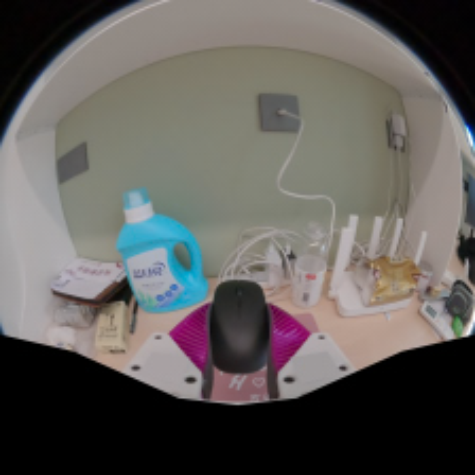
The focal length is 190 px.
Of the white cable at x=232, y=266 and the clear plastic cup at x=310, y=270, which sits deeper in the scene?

The white cable

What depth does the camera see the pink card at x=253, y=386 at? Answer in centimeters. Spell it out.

Twenty-two centimetres

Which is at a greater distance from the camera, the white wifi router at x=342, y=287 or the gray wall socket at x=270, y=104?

The white wifi router

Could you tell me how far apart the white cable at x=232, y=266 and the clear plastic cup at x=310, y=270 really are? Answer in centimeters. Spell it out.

Sixteen centimetres

